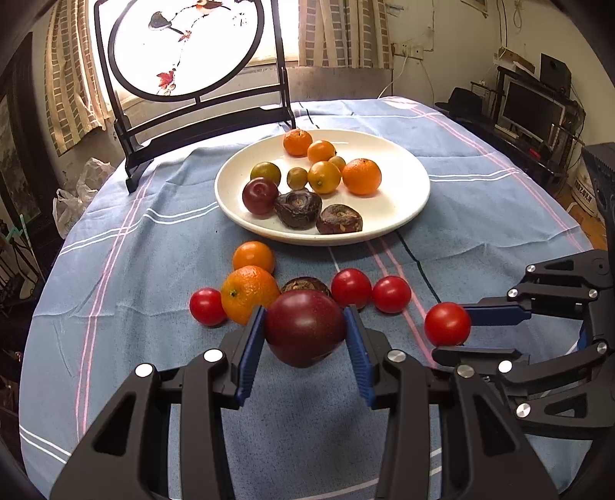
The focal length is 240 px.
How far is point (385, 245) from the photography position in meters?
0.217

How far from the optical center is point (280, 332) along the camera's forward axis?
0.102 metres

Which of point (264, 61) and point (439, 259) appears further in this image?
point (264, 61)

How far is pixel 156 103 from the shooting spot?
0.794 metres

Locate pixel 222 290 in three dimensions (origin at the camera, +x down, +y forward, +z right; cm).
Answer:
(2.6, 15.7, -5.7)

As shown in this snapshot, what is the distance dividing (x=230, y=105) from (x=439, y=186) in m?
1.037

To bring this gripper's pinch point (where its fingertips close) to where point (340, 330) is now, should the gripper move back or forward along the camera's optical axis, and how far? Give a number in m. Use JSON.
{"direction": "back", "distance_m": 0.024}

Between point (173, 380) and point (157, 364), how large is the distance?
0.112 m

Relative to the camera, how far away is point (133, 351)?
147 mm

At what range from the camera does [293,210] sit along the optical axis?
21.7cm

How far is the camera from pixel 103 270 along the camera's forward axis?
8.60 inches

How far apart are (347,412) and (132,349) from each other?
0.174 meters

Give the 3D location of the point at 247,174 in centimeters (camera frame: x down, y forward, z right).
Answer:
(-10.7, 30.3, -7.7)

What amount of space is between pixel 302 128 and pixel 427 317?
46.1 cm

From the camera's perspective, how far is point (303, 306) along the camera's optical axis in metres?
0.106

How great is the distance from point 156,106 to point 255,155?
977 millimetres

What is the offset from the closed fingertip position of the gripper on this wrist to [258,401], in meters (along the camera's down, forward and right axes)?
(0.062, 0.001, -0.030)

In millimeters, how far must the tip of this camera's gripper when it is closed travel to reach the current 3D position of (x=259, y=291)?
37

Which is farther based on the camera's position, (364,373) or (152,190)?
(152,190)

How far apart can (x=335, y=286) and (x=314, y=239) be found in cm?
4.0

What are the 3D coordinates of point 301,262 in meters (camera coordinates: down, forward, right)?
(0.009, 0.211, -0.002)

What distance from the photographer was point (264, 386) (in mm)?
139

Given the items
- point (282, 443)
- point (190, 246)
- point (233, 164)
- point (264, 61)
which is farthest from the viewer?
point (264, 61)

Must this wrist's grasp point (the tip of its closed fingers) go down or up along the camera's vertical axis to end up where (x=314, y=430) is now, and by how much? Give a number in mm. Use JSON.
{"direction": "down", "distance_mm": 75}

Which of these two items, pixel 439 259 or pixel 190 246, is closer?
pixel 439 259

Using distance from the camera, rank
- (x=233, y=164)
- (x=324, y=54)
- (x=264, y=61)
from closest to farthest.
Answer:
1. (x=233, y=164)
2. (x=324, y=54)
3. (x=264, y=61)

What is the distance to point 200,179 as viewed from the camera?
1.108 feet
